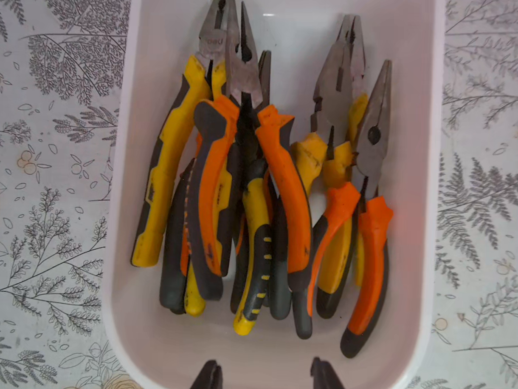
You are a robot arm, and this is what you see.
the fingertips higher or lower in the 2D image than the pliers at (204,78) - Lower.
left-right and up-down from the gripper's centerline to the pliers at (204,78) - Left: 0.043 meters, up: 0.076 meters.
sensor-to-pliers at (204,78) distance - 0.174 meters.
